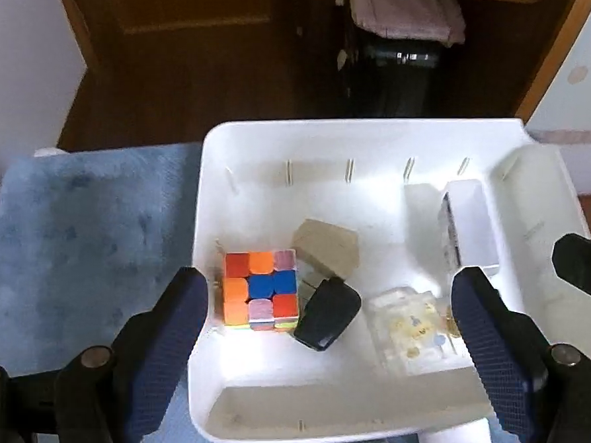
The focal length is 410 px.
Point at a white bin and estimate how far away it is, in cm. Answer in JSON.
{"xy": [374, 177], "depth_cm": 38.6}
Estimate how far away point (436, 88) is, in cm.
104.9
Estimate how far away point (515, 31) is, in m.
0.695
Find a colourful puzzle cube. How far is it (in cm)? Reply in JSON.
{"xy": [260, 281], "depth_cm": 27.4}
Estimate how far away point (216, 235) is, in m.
0.298
